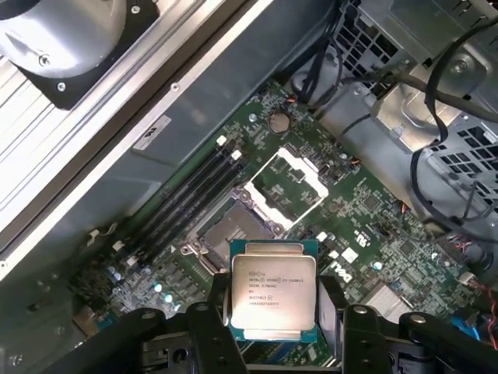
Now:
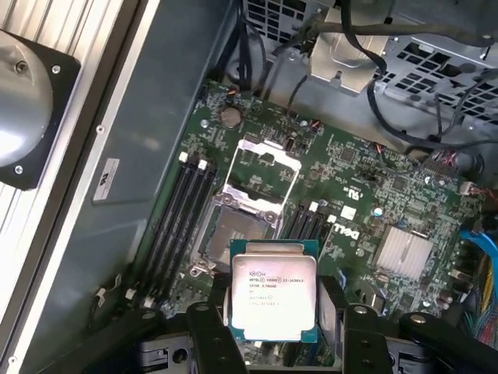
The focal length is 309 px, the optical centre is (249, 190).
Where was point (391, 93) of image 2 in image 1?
[432, 162]
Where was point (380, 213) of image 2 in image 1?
[378, 267]
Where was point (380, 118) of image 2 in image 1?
[415, 181]
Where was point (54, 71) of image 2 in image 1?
[133, 10]
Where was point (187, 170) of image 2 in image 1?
[219, 154]
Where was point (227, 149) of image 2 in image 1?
[263, 151]
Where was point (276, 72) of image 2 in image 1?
[337, 99]
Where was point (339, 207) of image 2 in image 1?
[343, 247]
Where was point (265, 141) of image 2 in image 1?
[304, 158]
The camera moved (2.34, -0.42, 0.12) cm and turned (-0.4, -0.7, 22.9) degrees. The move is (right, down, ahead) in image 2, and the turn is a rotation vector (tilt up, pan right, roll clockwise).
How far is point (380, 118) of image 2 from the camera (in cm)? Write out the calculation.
In image 1: (415, 181)
Lens distortion: small
Corrected for the turn = (415, 181) rotated by (0.4, 0.7, -22.9) degrees = (403, 114)
Parallax in x = 403 − 380 = 23 px
Pixels from centre = 403 − 249 = 154 px
Depth = (focal length × move right − pixels from centre × move ahead) ÷ parallax = (309 × 2.34 − 154 × 0.12) ÷ 23 = (723.06 − 18.48) ÷ 23 = 704.58 ÷ 23 = 30.6 cm
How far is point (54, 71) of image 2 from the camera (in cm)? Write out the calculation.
In image 1: (133, 10)
Lens distortion: small
Corrected for the turn = (133, 10) rotated by (0.4, 0.7, -22.9) degrees = (76, 67)
Parallax in x = 76 − 54 = 22 px
Pixels from centre = 76 − 249 = -173 px
Depth = (focal length × move right − pixels from centre × move ahead) ÷ parallax = (309 × 2.34 − (-173) × 0.12) ÷ 22 = (723.06 − (-20.76)) ÷ 22 = 743.82 ÷ 22 = 33.8 cm
